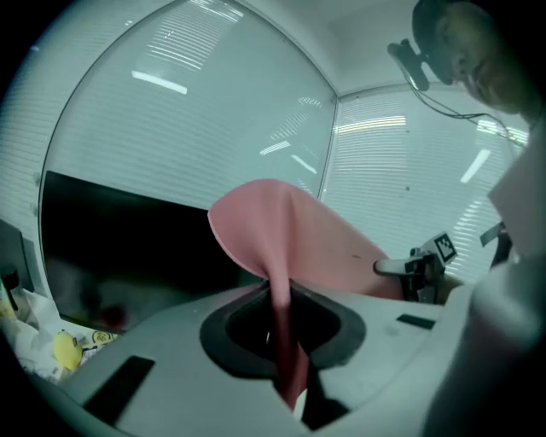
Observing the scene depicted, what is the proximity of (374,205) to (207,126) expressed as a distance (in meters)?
0.795

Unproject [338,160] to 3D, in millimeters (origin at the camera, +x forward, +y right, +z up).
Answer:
(739, 413, 372)

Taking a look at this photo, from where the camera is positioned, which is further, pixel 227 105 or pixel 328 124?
pixel 328 124

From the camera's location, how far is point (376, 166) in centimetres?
56.3

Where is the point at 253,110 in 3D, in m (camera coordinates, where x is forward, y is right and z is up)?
(0.430, -0.082, 0.440)

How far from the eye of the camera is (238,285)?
33.3 centimetres

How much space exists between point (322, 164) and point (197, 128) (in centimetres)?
71.7

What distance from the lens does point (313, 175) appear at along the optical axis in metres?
0.738

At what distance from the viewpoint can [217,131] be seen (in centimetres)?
37.4

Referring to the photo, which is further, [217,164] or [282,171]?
[282,171]

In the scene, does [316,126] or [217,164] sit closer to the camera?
[217,164]

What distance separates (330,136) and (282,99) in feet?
1.522

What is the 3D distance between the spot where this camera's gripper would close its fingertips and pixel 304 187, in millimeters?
664

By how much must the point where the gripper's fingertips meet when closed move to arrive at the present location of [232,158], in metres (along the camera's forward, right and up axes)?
(0.321, -0.159, 0.273)

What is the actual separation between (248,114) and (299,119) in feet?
1.003

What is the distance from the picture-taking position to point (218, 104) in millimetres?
346

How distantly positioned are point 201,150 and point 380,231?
816 millimetres

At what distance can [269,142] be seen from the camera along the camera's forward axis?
20.01 inches

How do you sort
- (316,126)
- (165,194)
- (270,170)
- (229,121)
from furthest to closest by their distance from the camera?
(316,126) > (270,170) > (229,121) > (165,194)

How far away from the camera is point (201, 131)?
0.343m

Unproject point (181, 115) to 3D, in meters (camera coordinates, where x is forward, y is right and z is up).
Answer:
(0.288, -0.292, 0.325)

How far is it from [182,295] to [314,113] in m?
1.038

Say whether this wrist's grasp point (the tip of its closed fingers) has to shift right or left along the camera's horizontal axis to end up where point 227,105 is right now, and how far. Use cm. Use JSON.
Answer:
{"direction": "left", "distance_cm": 17.8}

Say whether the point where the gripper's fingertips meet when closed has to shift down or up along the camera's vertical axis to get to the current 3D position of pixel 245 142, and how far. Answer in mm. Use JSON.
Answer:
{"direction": "up", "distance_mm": 347}

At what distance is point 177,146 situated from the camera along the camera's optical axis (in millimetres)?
311

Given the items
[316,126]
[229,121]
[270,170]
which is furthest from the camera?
[316,126]

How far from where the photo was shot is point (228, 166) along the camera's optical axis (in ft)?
1.407
